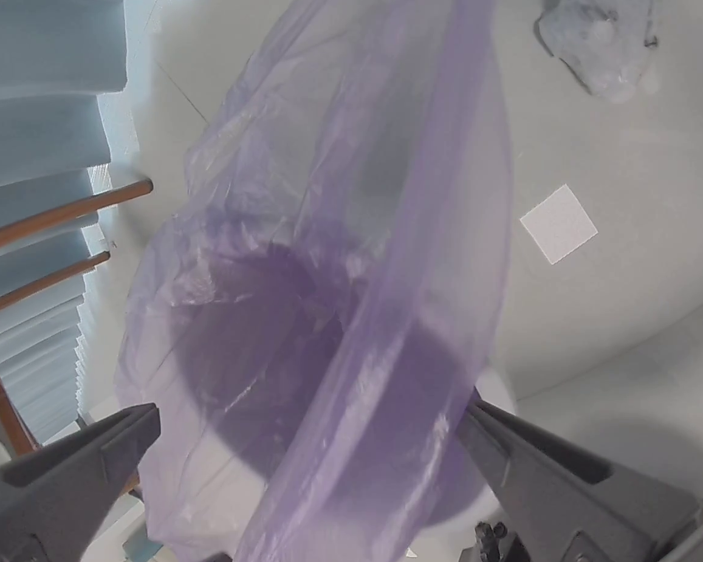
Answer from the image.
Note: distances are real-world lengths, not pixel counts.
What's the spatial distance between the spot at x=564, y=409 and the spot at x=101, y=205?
0.740 metres

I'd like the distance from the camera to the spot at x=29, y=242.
0.415 metres

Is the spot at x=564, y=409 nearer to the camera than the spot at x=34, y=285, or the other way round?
the spot at x=564, y=409

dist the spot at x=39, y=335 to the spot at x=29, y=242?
0.650 metres

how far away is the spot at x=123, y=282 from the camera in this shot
0.689 metres

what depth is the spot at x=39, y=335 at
0.775 metres

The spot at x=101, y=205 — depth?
0.401 metres

